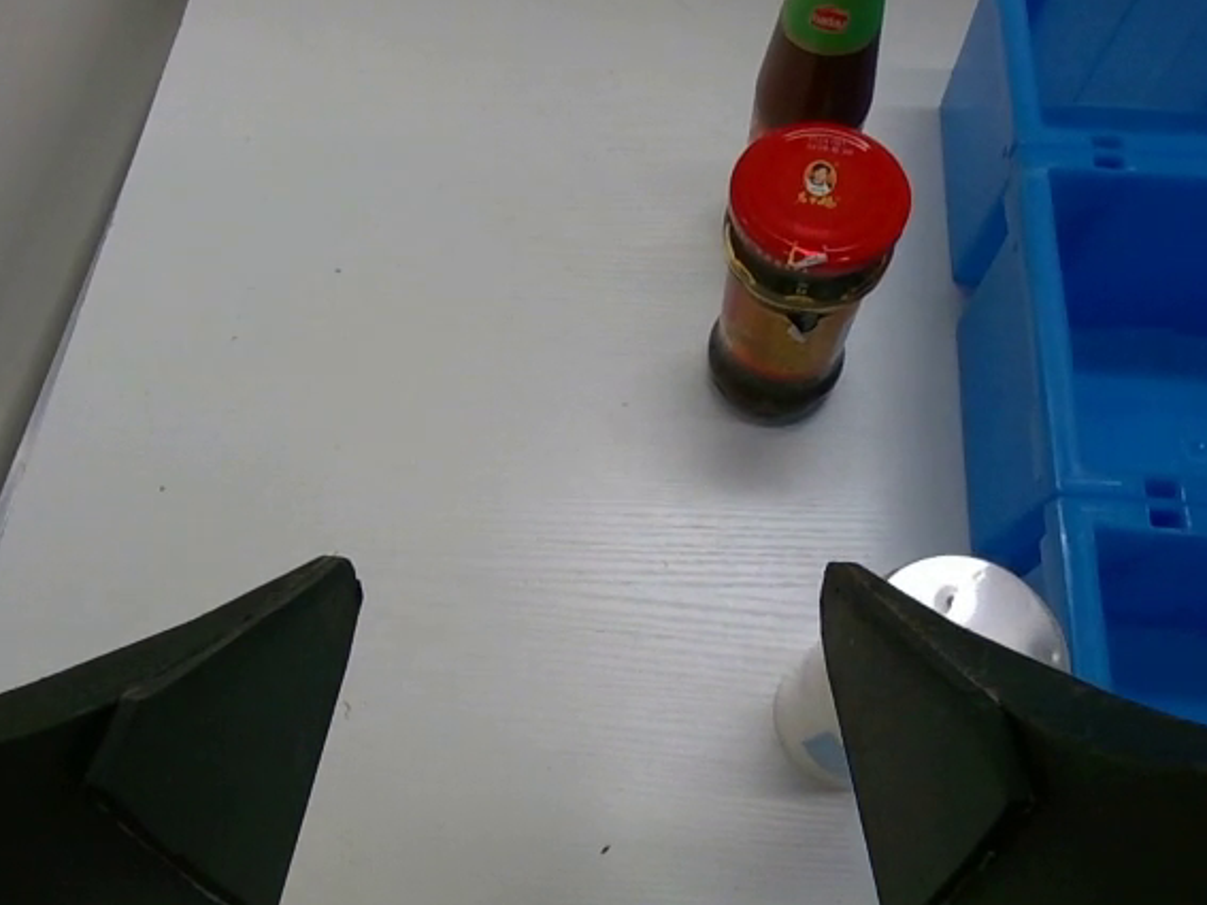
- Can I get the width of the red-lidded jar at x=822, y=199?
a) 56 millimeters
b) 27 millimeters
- a
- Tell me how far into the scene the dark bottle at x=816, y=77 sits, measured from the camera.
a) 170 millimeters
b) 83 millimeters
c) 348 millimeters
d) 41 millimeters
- c
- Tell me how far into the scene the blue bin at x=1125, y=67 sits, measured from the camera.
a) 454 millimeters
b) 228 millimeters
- a
